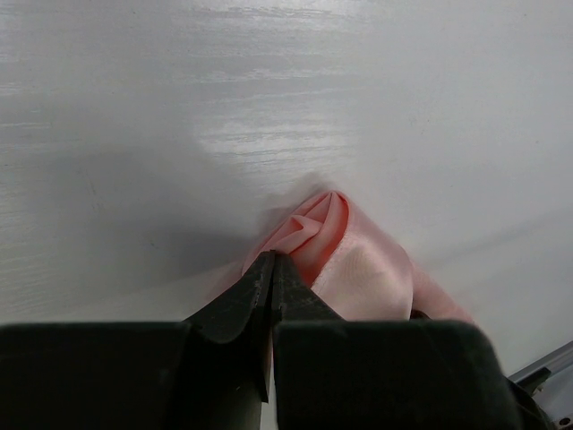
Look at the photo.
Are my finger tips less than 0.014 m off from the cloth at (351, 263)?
nope
